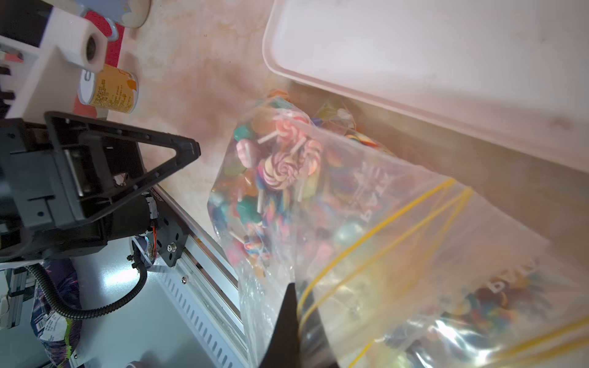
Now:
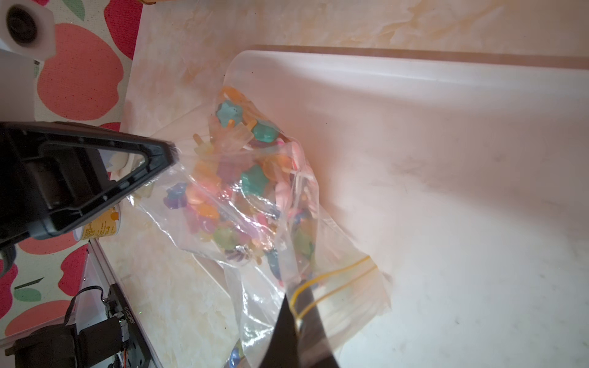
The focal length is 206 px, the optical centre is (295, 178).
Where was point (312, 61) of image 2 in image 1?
out of view
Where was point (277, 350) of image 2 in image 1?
on the gripper
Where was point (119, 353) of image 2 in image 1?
[145, 234]
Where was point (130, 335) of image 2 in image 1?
[159, 213]
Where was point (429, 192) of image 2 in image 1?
out of view
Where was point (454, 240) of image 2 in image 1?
out of view
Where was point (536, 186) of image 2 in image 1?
out of view
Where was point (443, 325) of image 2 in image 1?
out of view
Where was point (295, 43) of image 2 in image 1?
out of view
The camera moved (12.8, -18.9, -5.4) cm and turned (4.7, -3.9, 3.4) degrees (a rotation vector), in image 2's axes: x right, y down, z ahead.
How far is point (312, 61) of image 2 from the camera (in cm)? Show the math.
Same point in image 1: out of view, so can't triangulate
Estimated depth ≈ 21.1 cm
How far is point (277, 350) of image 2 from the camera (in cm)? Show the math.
Same point in image 1: it moves with the camera, so can't triangulate
Estimated depth ≈ 6.0 cm
